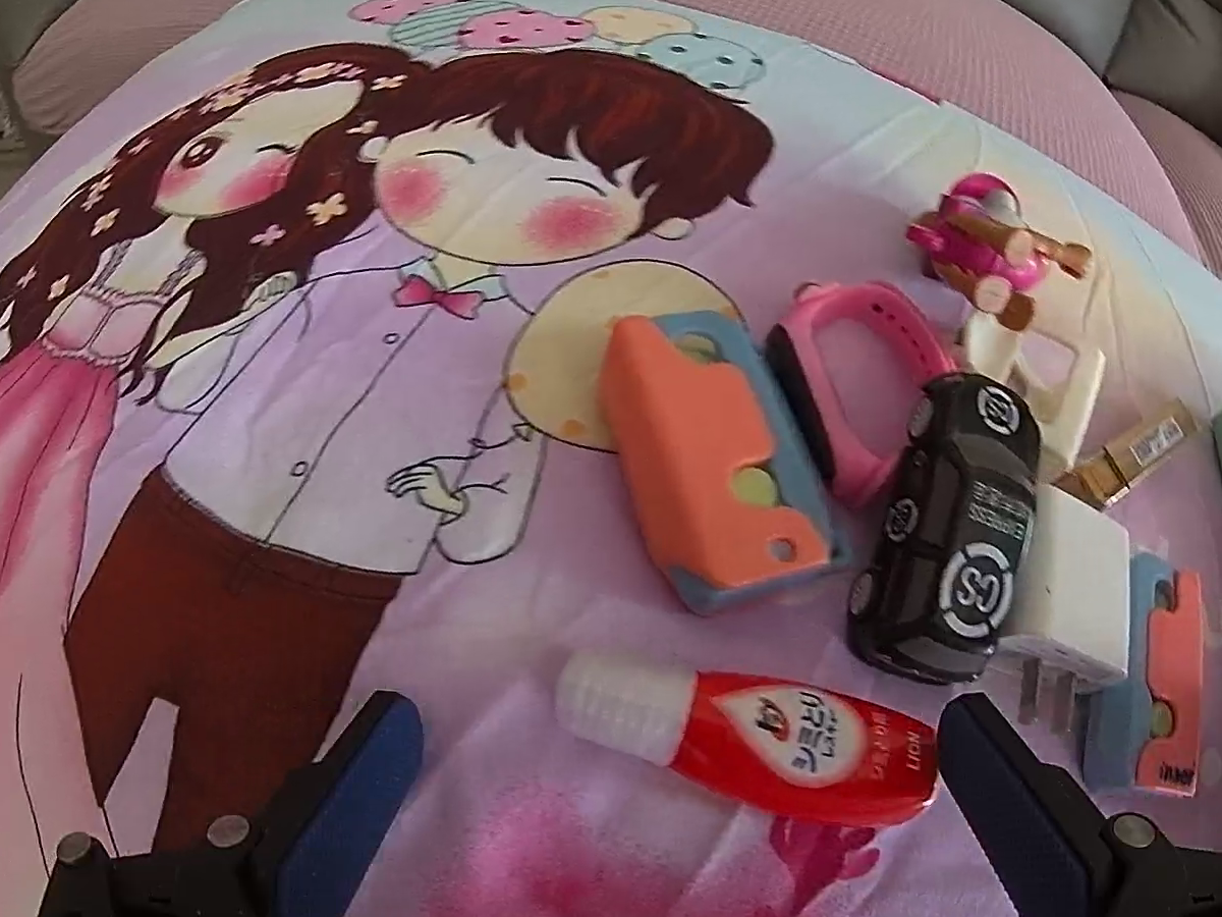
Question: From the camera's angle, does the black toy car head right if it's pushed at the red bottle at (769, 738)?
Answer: No.

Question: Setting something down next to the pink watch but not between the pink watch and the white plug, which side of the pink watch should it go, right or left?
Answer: Left.

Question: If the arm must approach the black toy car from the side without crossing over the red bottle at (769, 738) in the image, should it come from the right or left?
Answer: Right.

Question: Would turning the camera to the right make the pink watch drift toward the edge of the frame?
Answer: No.

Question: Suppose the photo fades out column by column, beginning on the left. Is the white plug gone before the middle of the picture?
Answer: No.

